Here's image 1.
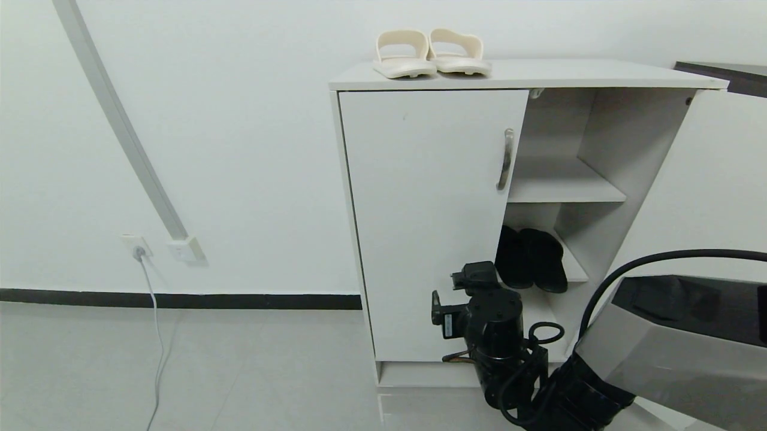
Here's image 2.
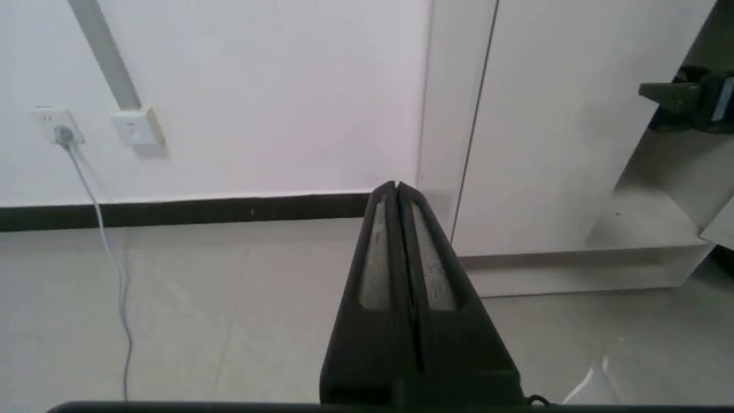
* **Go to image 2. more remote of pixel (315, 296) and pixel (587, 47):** Pixel (315, 296).
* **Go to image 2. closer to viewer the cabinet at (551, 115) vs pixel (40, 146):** The cabinet at (551, 115).
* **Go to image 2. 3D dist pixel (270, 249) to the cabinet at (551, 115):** 20.3 in.
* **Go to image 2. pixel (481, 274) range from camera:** 24.9 in.
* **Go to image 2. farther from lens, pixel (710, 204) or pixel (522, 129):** Pixel (710, 204).
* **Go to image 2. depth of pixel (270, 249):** 27.5 in.
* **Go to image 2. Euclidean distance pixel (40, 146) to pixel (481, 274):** 30.7 in.
